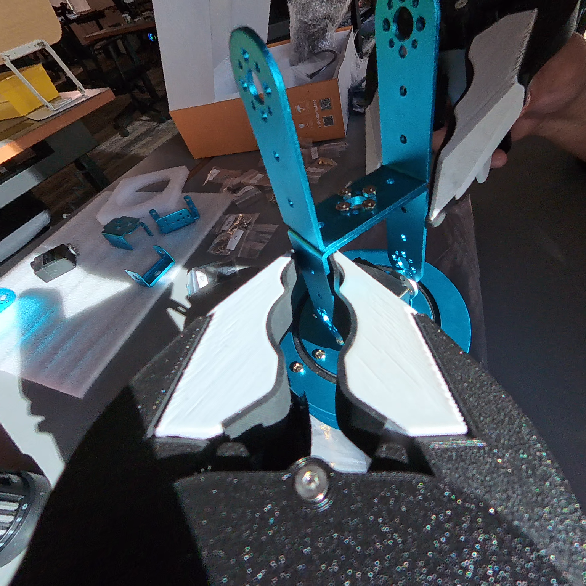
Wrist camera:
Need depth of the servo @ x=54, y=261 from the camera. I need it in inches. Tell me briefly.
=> The camera sees the servo @ x=54, y=261 at a depth of 16.5 inches.
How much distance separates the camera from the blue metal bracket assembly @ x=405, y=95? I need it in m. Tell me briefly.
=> Measured from the camera, the blue metal bracket assembly @ x=405, y=95 is 0.111 meters away.
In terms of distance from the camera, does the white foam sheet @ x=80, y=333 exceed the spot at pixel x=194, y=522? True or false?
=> true
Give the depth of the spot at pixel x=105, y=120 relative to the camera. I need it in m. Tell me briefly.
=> The distance between the lens and the spot at pixel x=105, y=120 is 3.682 meters.
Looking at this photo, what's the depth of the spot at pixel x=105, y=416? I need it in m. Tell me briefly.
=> Seen from the camera, the spot at pixel x=105, y=416 lies at a depth of 0.070 meters.
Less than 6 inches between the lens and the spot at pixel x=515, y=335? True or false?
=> false
